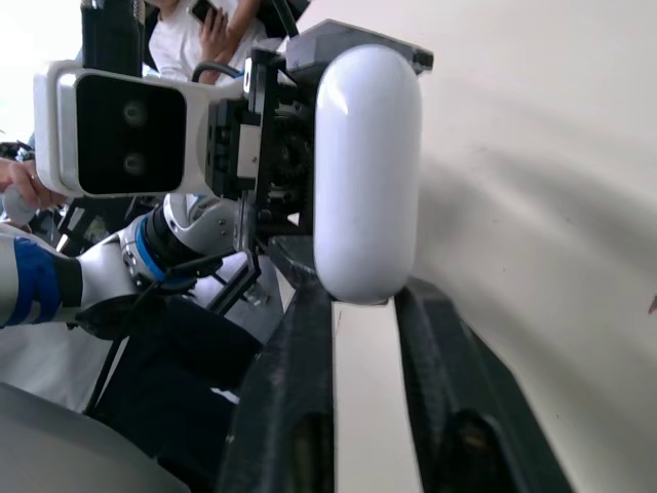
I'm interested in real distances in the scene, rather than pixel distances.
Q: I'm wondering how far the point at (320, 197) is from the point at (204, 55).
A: Approximately 110.2 centimeters
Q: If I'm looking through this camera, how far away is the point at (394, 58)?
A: Approximately 7.4 centimeters
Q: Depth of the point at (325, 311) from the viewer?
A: Approximately 7.3 centimeters
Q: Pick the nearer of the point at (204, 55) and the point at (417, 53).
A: The point at (417, 53)
